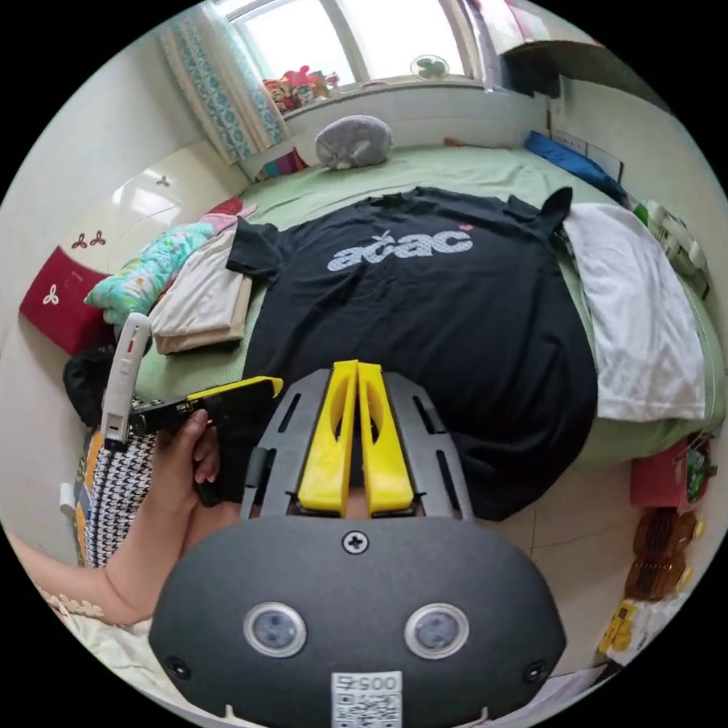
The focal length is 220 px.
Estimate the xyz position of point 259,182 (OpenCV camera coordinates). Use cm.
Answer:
(-84.6, -149.6, 136.2)

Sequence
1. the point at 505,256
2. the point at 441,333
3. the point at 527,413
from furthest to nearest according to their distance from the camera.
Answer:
the point at 505,256 → the point at 441,333 → the point at 527,413

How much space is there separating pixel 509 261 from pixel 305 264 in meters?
0.430

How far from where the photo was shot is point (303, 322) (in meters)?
0.388

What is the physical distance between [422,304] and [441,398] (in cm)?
15.6

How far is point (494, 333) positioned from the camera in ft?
0.917

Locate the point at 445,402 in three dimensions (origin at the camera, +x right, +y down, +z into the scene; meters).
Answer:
(0.102, 0.048, 0.268)

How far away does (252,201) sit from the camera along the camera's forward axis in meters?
1.107

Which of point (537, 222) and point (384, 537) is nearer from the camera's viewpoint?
point (384, 537)

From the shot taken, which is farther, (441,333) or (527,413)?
(441,333)

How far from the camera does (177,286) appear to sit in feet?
1.464

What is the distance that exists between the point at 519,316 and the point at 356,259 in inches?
13.01

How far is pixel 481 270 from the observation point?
1.117 feet

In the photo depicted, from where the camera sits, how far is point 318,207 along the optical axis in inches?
26.90

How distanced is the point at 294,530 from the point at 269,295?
1.681 feet

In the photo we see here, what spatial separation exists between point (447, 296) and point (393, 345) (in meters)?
0.127

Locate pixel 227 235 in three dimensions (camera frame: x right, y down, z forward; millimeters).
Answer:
(-370, -354, 490)

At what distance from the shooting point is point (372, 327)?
0.346 m

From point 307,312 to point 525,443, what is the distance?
1.297ft

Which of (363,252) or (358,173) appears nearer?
(363,252)

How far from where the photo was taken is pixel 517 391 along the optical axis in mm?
241

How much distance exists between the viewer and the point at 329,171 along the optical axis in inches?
41.54

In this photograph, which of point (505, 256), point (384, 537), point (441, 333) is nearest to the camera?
point (384, 537)
